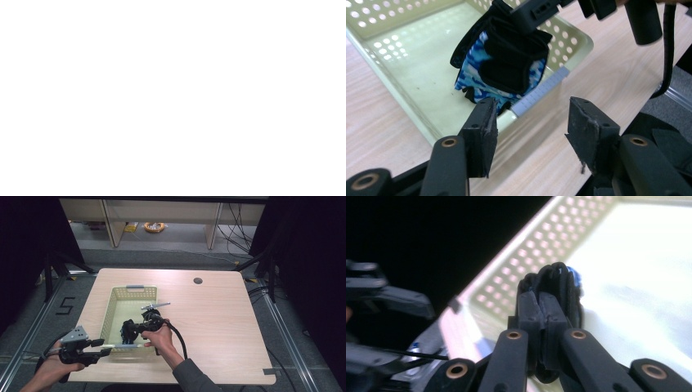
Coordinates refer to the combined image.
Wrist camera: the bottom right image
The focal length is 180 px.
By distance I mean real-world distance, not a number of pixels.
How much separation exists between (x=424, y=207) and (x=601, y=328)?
2.090ft

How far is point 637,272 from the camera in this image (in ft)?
0.66

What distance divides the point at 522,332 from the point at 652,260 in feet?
0.68

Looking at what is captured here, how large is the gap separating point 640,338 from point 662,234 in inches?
5.21

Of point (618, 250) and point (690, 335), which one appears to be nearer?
point (690, 335)

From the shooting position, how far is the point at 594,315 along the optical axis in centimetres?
20.4

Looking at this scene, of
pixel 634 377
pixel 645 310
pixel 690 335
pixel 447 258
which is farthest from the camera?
pixel 447 258

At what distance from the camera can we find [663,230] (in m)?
0.21

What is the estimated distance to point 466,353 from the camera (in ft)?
0.92

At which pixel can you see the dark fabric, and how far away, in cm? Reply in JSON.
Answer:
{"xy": [568, 283], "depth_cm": 10.4}

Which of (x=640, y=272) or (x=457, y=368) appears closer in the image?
(x=457, y=368)

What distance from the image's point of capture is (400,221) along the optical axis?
0.57 m

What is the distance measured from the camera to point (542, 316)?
84 mm

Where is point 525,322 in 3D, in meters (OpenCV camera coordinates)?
(0.003, 0.012, 0.075)

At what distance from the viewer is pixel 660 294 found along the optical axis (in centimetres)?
17.9

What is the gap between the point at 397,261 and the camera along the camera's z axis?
24.83 inches

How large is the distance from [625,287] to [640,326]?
0.05 m

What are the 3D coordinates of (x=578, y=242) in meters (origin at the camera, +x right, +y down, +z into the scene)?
(0.089, -0.076, 0.261)
